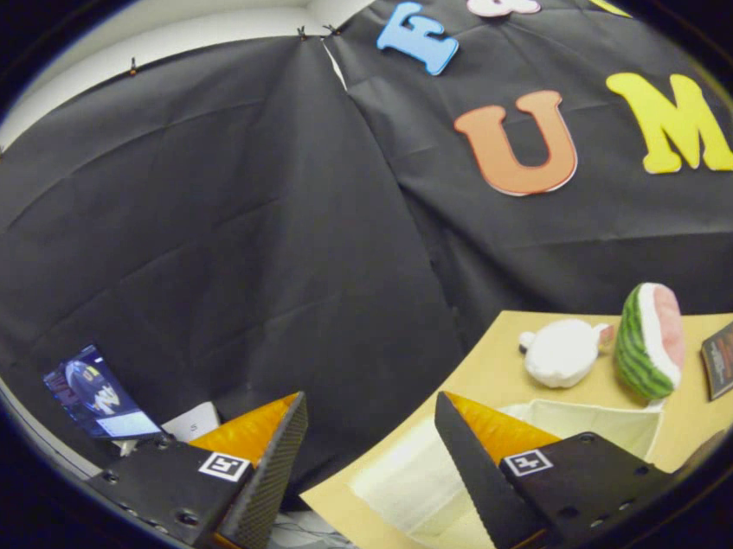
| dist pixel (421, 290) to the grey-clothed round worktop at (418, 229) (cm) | Not in frame |
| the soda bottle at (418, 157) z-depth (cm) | Not in view |
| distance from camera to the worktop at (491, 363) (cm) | 59.5 |
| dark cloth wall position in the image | (204, 233) |
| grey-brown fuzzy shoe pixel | No grey-brown fuzzy shoe visible |
